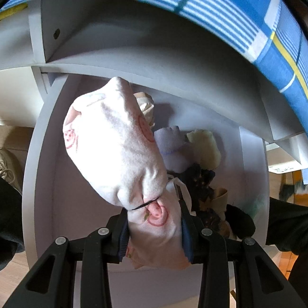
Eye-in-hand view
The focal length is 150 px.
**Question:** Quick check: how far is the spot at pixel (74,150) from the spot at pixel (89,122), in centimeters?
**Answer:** 2.0 cm

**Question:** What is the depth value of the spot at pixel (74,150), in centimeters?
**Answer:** 8.1 cm

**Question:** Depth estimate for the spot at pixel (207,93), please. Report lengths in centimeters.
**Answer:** 20.9 cm

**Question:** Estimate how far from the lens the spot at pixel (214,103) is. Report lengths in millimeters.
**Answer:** 209 mm

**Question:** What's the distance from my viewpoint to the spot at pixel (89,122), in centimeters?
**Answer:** 7.9 cm

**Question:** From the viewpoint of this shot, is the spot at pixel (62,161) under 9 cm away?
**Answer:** no

